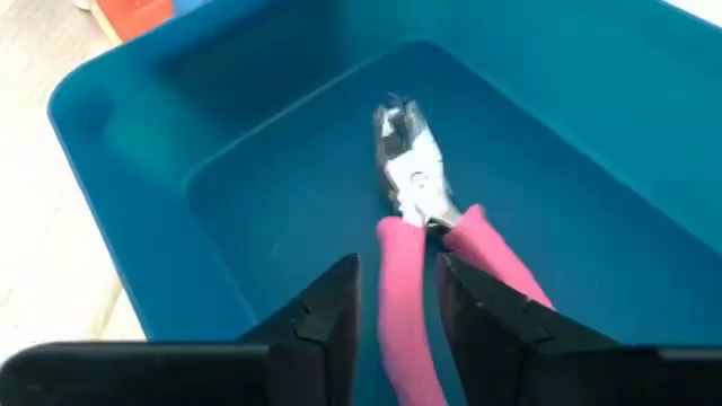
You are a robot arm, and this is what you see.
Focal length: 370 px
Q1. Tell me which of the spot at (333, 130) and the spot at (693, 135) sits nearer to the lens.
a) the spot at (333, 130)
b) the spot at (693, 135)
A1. b

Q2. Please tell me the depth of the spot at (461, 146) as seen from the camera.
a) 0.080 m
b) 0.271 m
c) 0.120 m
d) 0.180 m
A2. d

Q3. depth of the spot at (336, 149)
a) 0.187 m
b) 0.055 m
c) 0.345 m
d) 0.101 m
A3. a

